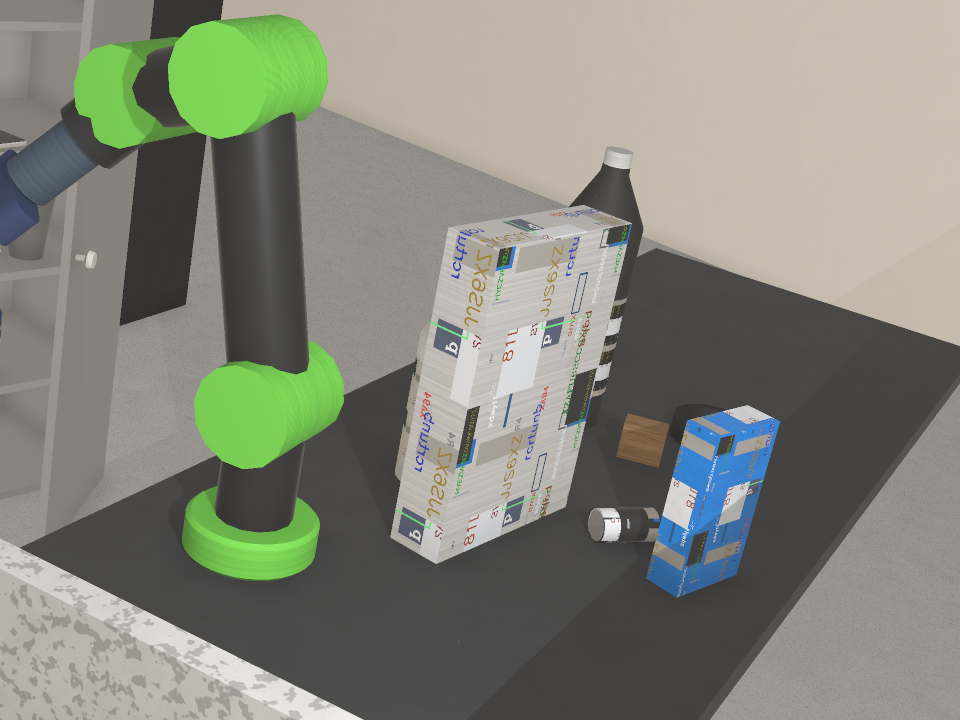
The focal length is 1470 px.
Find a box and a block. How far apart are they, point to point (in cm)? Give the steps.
Box: pixel (711, 499), depth ≈ 130.0 cm
Block: pixel (642, 440), depth ≈ 158.4 cm
Offset across the image ≈ 4.7 cm
Depth offset = 158.4 - 130.0 = 28.4 cm
Straight-line distance = √(offset across the image² + depth offset²) = √(4.7² + 28.4²) = 28.8 cm
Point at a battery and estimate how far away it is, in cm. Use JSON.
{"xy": [623, 524], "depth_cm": 138.8}
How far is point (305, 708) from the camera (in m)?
0.629
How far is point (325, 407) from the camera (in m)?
1.214
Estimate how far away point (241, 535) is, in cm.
121.3
